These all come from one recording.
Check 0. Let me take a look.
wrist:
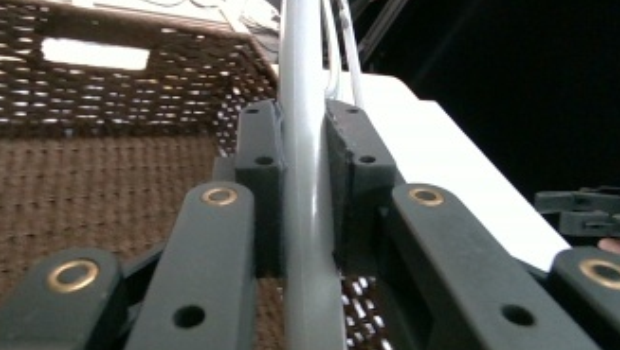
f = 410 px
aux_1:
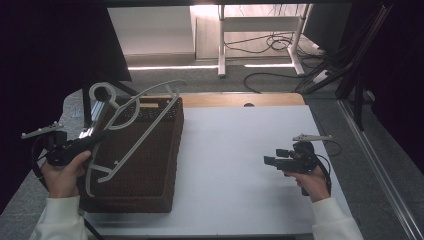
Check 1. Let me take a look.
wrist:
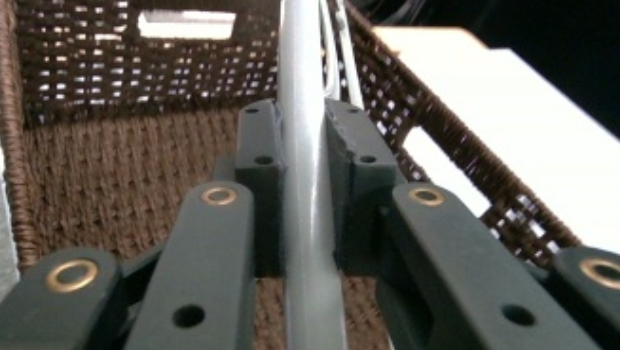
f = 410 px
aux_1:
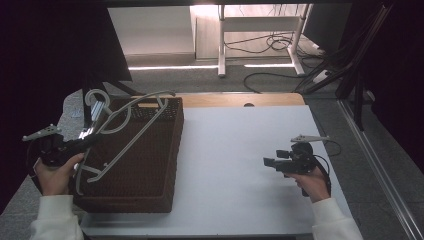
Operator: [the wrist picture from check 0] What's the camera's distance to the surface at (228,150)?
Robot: Close to 41.7 centimeters.
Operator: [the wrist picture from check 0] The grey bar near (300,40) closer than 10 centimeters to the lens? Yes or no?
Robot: no
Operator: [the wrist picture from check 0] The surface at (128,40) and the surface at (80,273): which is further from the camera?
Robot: The surface at (128,40) lies farther out.
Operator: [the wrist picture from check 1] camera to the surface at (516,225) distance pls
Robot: Close to 26.6 centimeters.
